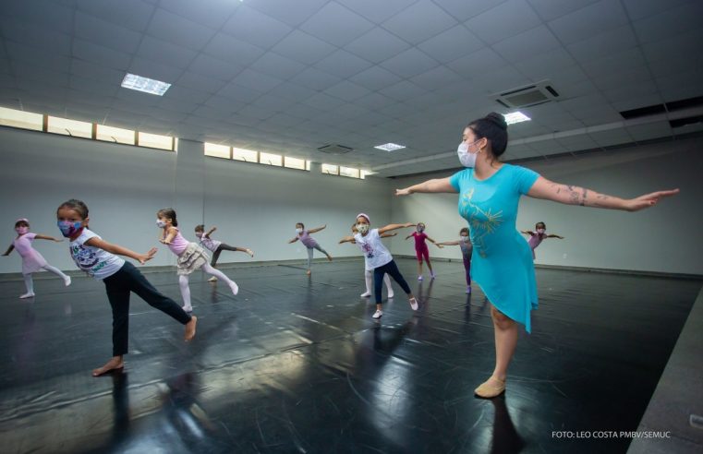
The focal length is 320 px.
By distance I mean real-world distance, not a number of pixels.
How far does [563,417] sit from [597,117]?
315 inches

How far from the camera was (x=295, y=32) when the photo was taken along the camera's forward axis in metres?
4.29

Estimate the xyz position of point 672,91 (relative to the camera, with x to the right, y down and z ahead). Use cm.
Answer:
(607, -256, 605)

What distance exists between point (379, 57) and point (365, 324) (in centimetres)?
392

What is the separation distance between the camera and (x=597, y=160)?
414 inches

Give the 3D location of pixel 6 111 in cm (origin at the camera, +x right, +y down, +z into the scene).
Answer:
(-823, -277, 766)

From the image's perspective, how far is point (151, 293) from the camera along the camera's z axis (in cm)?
275

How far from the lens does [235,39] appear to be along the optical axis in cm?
445

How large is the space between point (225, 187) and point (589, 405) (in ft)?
36.5

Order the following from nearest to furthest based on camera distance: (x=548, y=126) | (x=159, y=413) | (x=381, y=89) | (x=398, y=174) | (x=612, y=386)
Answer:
(x=159, y=413) → (x=612, y=386) → (x=381, y=89) → (x=548, y=126) → (x=398, y=174)

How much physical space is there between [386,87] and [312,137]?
391 cm

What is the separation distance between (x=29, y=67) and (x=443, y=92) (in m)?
7.17

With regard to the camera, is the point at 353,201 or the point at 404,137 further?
the point at 353,201

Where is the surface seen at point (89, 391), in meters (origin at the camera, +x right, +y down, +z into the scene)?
(-1.90, 1.20, 2.32)

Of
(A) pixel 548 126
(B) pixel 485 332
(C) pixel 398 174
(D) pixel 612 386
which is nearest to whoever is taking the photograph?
(D) pixel 612 386

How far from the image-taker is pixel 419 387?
7.98ft

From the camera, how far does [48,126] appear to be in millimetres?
8125

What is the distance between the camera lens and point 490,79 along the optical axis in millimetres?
5551

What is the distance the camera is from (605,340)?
3605 millimetres

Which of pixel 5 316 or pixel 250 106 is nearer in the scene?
pixel 5 316

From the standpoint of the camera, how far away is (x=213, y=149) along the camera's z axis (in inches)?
434

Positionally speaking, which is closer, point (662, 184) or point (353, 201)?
point (662, 184)

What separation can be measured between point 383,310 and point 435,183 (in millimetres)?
2943
